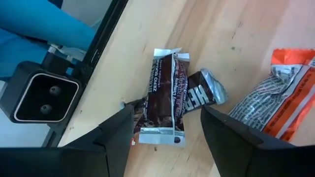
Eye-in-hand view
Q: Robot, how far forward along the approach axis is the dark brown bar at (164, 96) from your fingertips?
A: Along where the gripper points, the separation between its tips and the dark brown bar at (164, 96) is 0.9 centimetres.
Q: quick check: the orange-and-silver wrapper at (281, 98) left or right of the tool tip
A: The lateral correction needed for the orange-and-silver wrapper at (281, 98) is to the right.
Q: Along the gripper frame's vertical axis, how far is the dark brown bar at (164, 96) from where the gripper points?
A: In the gripper's frame, the dark brown bar at (164, 96)'s up/down displacement from the approach line is 1.0 centimetres up.
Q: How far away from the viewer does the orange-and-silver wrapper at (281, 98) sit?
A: The depth of the orange-and-silver wrapper at (281, 98) is 9.5 centimetres.
